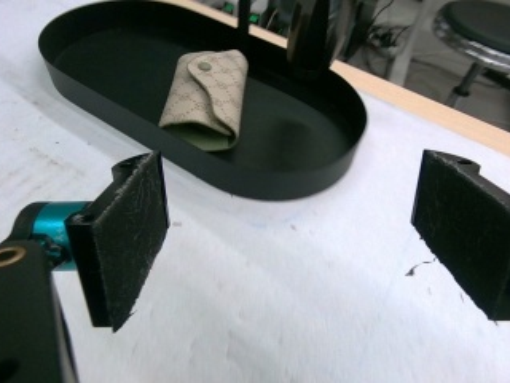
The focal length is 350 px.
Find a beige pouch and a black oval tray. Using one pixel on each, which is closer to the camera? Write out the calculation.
Beige pouch: at (200, 117), depth ≈ 24.7 cm
Black oval tray: at (113, 43), depth ≈ 34.9 cm
Comparison: 24.7 < 34.9
Answer: beige pouch
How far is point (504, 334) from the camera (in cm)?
19.7
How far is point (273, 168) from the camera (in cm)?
26.1
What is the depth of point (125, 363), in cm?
16.5
